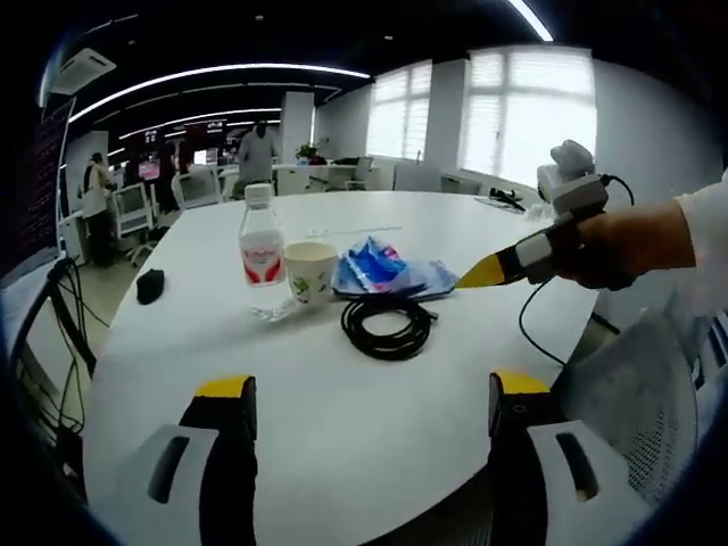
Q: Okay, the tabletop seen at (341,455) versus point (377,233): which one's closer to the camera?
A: The tabletop seen at (341,455)
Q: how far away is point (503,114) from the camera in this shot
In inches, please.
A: 78.7 inches
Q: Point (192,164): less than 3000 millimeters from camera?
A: Yes
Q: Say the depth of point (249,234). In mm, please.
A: 240 millimeters
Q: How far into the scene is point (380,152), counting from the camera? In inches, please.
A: 168.2 inches
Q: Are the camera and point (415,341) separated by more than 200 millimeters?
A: Yes
